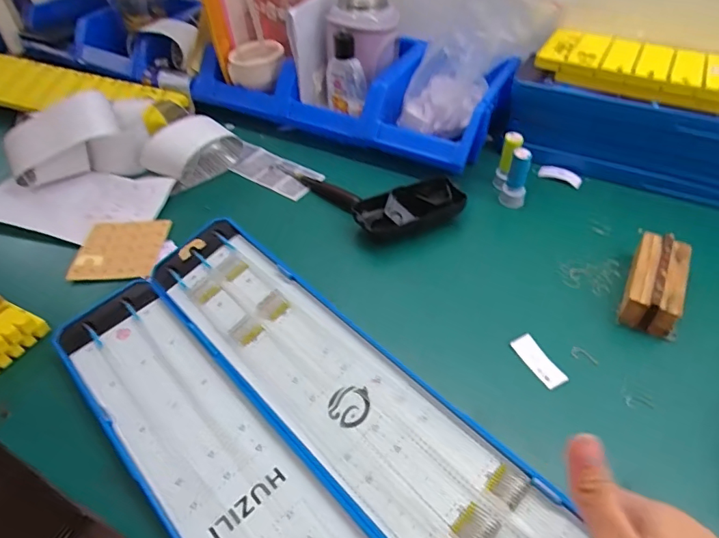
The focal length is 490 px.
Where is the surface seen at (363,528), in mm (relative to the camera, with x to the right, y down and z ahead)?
(2, 154, 292)

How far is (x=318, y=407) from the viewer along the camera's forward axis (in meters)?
0.341

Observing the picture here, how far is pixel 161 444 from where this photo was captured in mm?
343

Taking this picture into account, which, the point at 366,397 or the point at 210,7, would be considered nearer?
the point at 366,397

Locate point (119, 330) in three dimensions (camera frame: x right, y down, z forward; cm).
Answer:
(-19.9, 5.1, 40.8)

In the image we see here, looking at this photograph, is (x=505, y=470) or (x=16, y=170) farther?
(x=16, y=170)

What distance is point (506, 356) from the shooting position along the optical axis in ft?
1.292

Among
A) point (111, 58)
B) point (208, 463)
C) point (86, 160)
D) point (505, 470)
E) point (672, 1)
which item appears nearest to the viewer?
point (505, 470)

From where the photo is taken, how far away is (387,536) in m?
0.287

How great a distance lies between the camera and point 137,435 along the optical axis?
349 millimetres

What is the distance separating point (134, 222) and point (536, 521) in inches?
17.94

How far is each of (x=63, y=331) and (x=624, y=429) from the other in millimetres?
443

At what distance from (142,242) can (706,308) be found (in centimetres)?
52.8

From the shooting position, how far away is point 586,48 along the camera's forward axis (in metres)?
0.518

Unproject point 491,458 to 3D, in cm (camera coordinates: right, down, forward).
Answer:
(8.0, 11.5, 29.8)

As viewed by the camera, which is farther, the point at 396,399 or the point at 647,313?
the point at 647,313

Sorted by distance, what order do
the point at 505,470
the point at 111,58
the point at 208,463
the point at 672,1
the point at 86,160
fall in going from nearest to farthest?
the point at 505,470 < the point at 208,463 < the point at 672,1 < the point at 86,160 < the point at 111,58

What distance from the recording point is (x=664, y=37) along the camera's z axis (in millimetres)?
523

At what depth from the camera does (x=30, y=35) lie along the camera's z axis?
0.800m

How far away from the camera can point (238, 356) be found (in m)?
0.380

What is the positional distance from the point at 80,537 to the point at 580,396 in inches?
40.71

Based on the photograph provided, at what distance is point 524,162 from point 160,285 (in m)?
0.367

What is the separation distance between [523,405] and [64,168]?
21.49 inches
